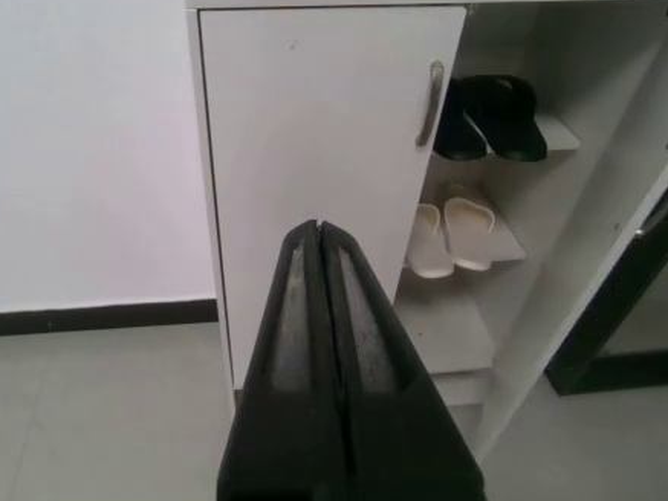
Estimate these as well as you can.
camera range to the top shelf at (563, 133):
32 in.
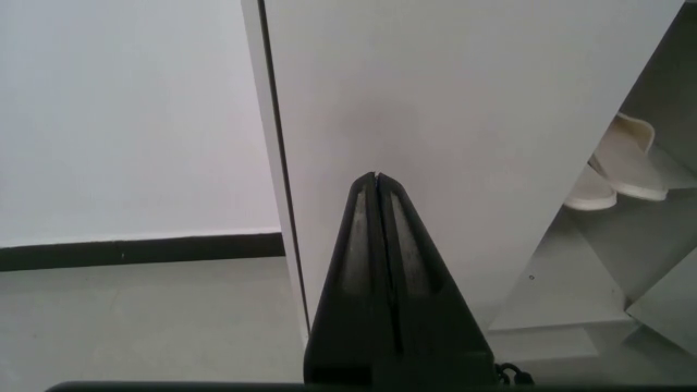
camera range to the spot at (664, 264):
21 in.
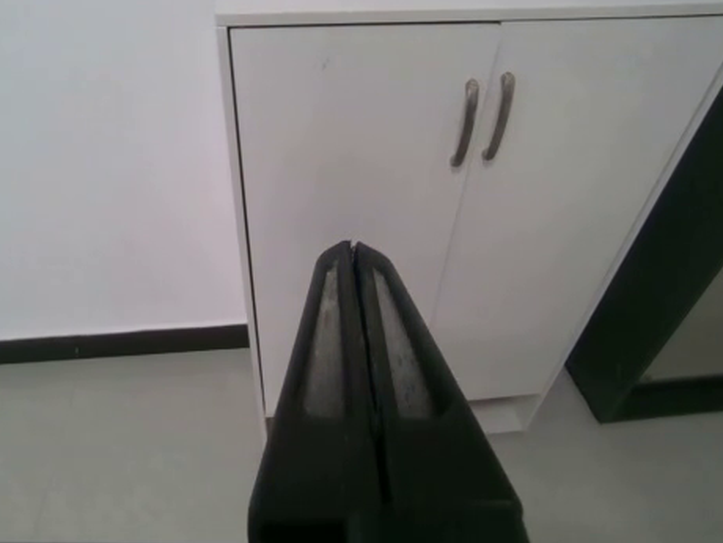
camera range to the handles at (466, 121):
23 in.
